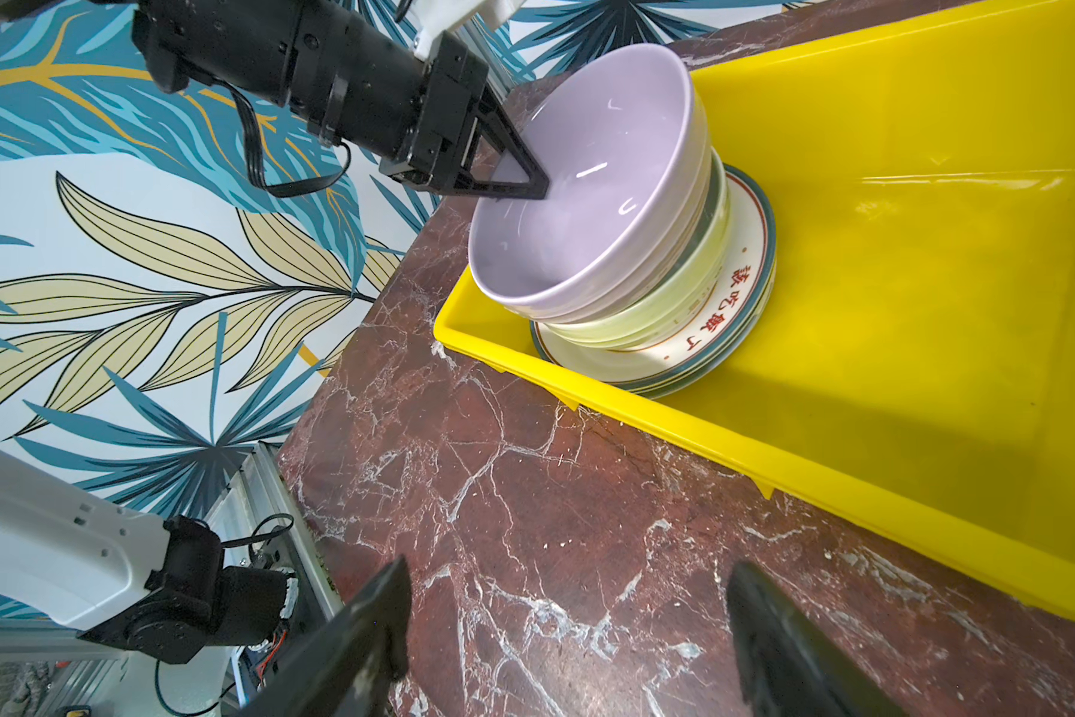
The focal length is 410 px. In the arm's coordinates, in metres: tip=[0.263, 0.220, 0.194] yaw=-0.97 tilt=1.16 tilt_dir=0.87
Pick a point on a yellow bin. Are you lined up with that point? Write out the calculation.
Yellow bin: at (932, 391)
Where the gripper would land, going straight down: (728, 622)
Error right in the image ≈ 0.131 m
Error up in the image ≈ 0.093 m
Image right, in the arm's axes = (cos(yaw), sin(yaw)) = (cos(-0.97), sin(-0.97)) = (0.565, -0.825)
Image up, in the arm's axes = (-sin(yaw), cos(yaw)) = (0.825, 0.565)
Move = error right × image right + error up × image up = 0.131 × (0.565, -0.825) + 0.093 × (0.825, 0.565) = (0.151, -0.056) m
Goal = tip + move = (0.263, 0.220) + (0.151, -0.056) = (0.414, 0.164) m
Distance to move = √(0.151² + (-0.056)²) = 0.161 m
Lined up (within 0.02 m)? 0.161 ≥ 0.02, so no
